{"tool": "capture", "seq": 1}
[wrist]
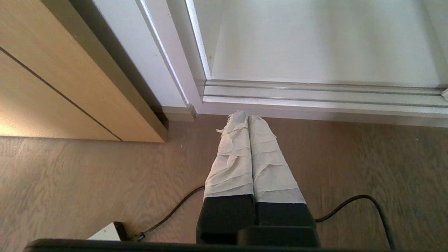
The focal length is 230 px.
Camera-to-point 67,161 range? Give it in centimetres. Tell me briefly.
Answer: It's 80.2 centimetres away.
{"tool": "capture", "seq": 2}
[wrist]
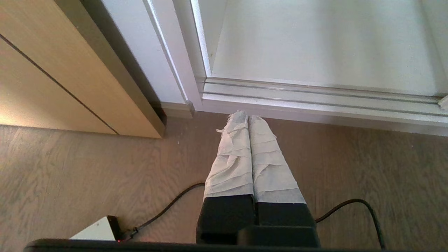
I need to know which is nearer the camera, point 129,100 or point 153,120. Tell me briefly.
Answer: That would be point 129,100.
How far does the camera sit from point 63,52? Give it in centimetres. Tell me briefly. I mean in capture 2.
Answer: Roughly 41.6 centimetres from the viewpoint.
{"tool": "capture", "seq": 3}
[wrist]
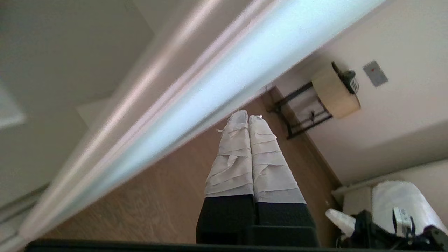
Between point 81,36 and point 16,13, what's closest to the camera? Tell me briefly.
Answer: That's point 16,13.
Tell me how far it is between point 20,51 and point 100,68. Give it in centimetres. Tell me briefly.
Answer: It's about 10.9 centimetres.
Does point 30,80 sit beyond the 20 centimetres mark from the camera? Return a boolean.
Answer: True
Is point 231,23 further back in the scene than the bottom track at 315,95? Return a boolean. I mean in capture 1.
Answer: True
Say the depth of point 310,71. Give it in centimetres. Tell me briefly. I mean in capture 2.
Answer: About 80.6 centimetres.
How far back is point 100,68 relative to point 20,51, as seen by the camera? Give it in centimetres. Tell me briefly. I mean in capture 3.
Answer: Close to 7.7 centimetres.
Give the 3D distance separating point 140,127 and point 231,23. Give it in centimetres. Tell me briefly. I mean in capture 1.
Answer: It's about 57.1 centimetres.
